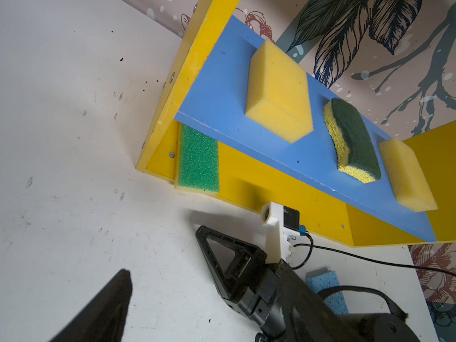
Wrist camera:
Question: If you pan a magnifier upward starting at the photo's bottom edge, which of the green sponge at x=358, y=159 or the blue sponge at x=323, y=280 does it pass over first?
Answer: the blue sponge

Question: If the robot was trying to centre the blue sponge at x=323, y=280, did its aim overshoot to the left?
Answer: yes

